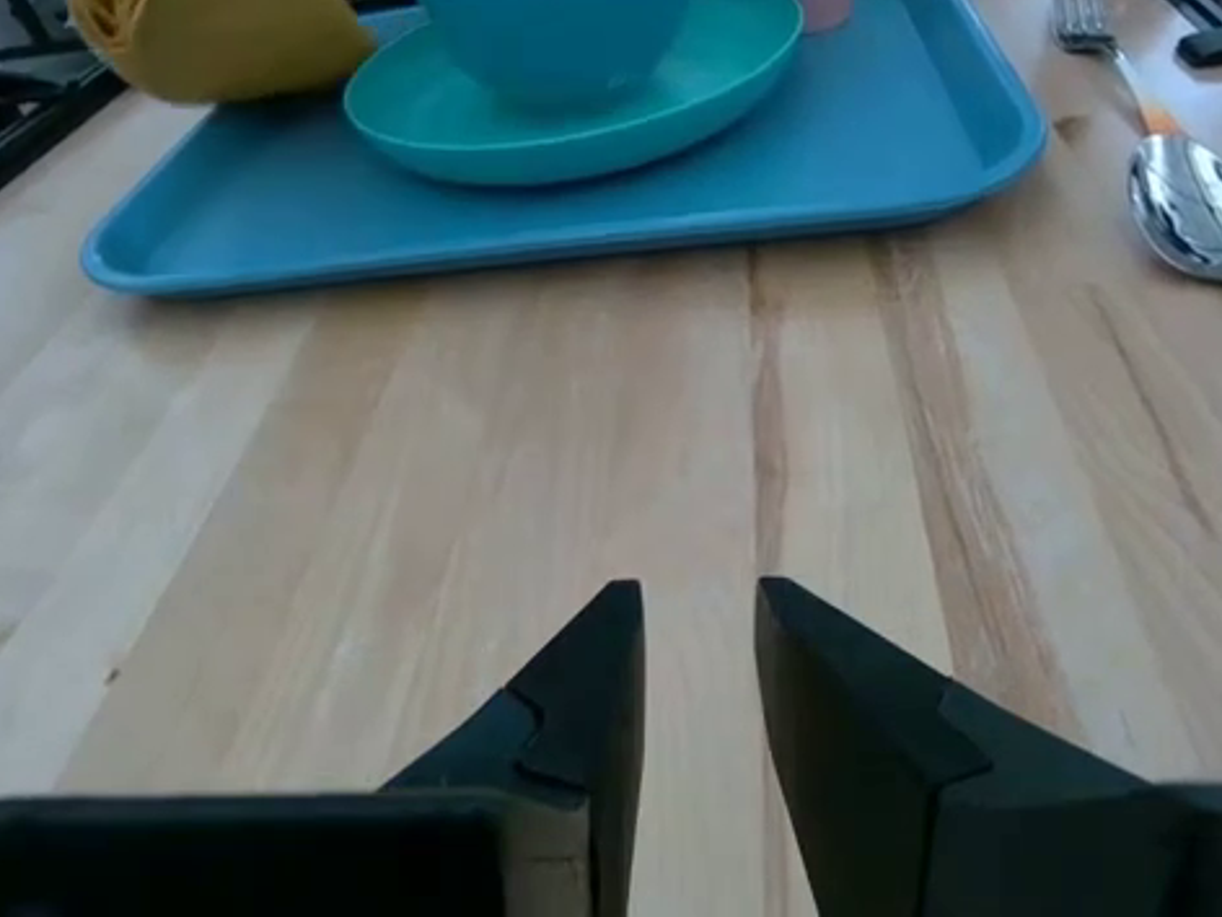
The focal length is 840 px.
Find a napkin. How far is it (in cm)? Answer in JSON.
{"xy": [200, 45], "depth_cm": 46.9}
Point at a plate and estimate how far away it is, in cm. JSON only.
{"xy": [431, 117], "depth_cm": 48.5}
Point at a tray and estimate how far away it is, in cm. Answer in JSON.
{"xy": [897, 128], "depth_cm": 40.2}
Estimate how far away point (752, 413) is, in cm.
28.5
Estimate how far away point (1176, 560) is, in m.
0.219
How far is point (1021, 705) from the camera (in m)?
0.199
